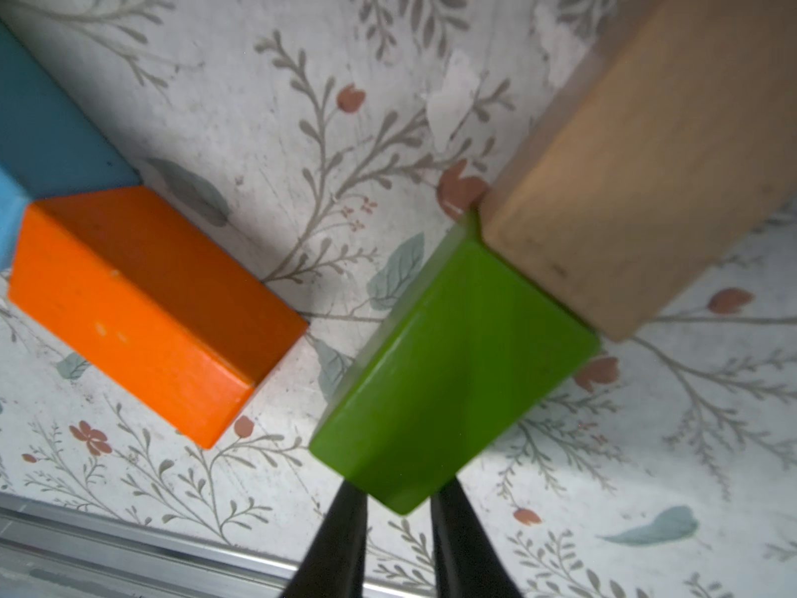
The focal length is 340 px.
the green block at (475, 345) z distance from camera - 6 cm
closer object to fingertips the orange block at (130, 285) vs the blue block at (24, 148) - The orange block
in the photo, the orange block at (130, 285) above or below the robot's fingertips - Above
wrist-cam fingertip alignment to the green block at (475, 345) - Right: 1 cm and up: 5 cm
